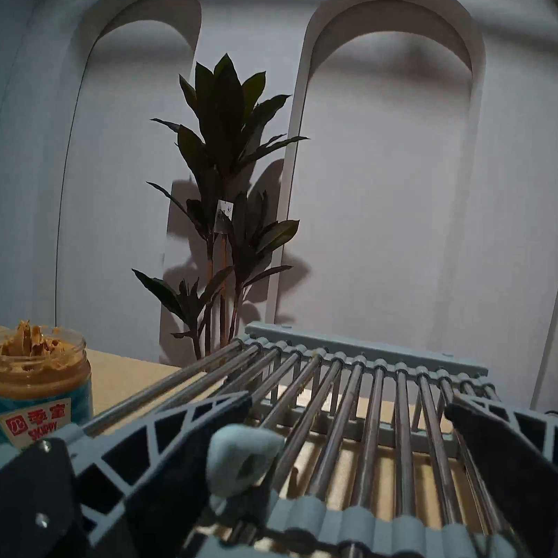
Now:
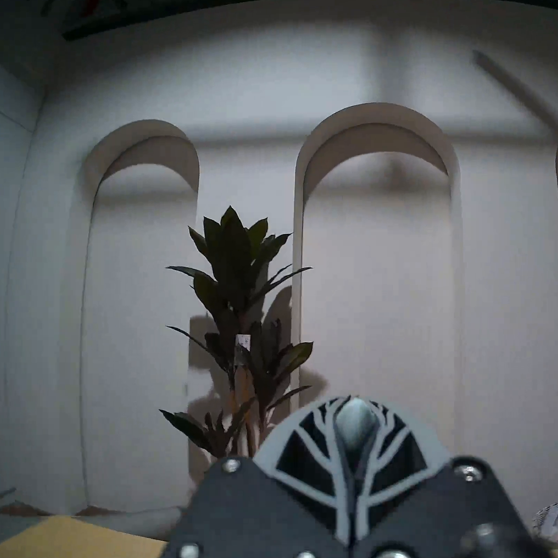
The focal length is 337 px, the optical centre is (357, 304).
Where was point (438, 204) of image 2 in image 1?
[456, 98]
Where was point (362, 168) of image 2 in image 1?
[379, 46]
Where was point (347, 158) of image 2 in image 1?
[365, 33]
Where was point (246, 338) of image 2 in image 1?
[229, 206]
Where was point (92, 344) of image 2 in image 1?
[72, 205]
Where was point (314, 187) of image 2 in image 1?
[324, 58]
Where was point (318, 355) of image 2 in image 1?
[303, 239]
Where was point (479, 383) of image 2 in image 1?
[463, 291]
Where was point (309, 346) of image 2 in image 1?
[294, 225]
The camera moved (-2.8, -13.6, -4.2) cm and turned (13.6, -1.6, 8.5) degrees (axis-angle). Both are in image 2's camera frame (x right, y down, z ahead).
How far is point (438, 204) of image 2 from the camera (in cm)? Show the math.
Match in image 1: (456, 98)
Lens distortion: too large to triangulate
Estimated depth: about 176.2 cm
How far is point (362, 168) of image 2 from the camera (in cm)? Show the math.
Match in image 1: (379, 46)
Lens distortion: too large to triangulate
Estimated depth: about 179.6 cm
